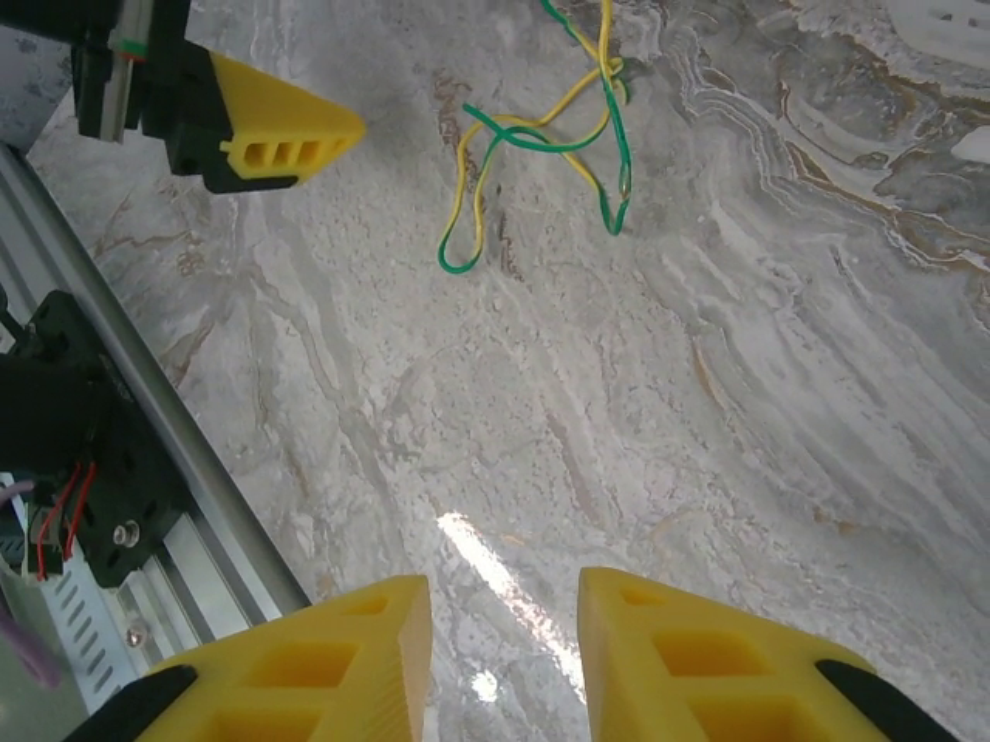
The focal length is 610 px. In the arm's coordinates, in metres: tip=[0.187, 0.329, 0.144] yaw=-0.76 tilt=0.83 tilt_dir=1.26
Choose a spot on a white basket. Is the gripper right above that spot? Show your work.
White basket: pixel (950, 30)
Going straight down, the gripper lands at: (667, 570)
Error right in the picture ≈ 0.111 m
Error up in the picture ≈ 0.170 m
Picture right, in the arm's axes = (cos(yaw), sin(yaw)) = (cos(-0.76), sin(-0.76)) = (0.725, -0.689)
Picture up, in the arm's axes = (-sin(yaw), cos(yaw)) = (0.689, 0.725)
Move = error right · picture right + error up · picture up = 0.111 · (0.725, -0.689) + 0.170 · (0.689, 0.725) = (0.198, 0.047) m
New position = tip + move = (0.187, 0.329) + (0.198, 0.047) = (0.385, 0.376) m
Distance to move = √(0.198² + 0.047²) = 0.204 m
Lined up (within 0.02 m)? 0.204 ≥ 0.02, so no
